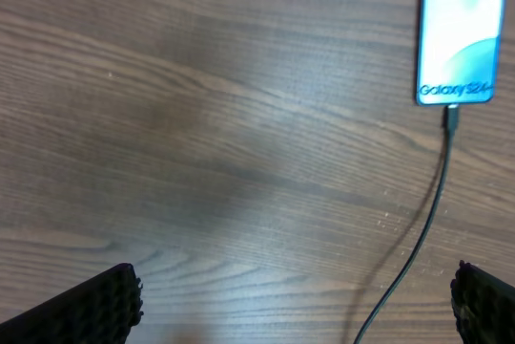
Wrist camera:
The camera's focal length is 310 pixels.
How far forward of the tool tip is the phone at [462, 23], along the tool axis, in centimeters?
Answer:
Around 22.4 centimeters to go.
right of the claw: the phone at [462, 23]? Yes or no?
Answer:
yes
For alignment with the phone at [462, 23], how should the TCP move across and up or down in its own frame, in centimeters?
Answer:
It's 15.0 centimeters right and 7.1 centimeters up.
